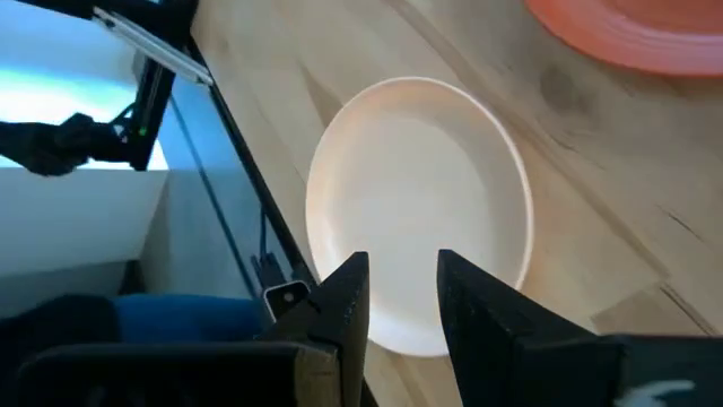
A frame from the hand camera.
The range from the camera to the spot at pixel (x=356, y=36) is thirty centimetres.
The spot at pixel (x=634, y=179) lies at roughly eighteen centimetres from the camera.
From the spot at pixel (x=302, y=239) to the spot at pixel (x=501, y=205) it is twenty centimetres.
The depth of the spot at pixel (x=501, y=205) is twenty-two centimetres.
